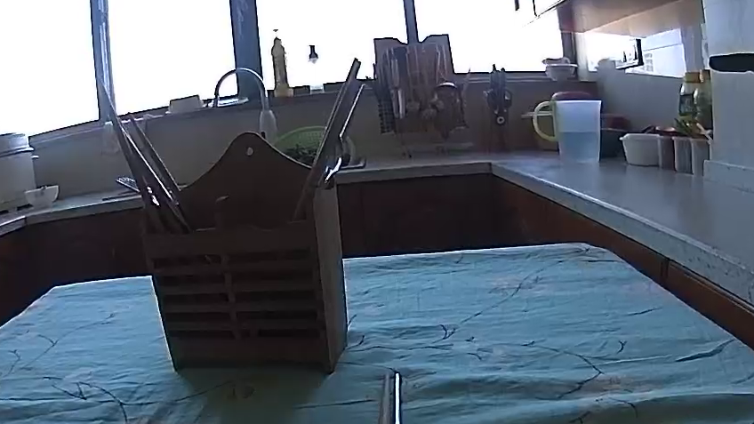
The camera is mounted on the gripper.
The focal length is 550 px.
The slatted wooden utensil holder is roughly 15.8 centimeters across.
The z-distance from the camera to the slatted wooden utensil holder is 41.5 centimeters.
